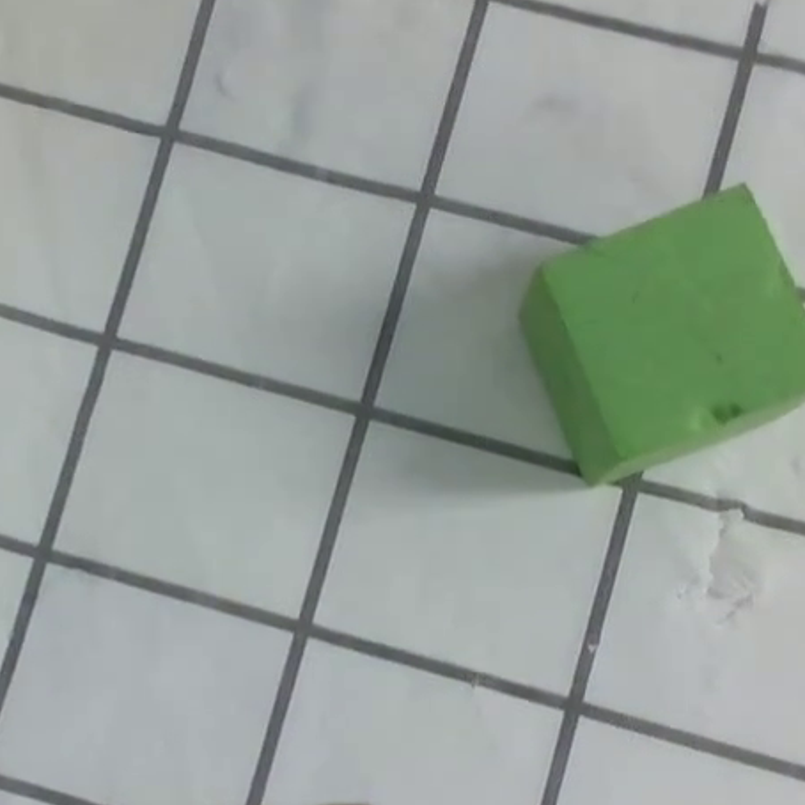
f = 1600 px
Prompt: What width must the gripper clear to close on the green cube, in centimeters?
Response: 4.2

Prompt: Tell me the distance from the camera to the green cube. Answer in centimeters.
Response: 24.7

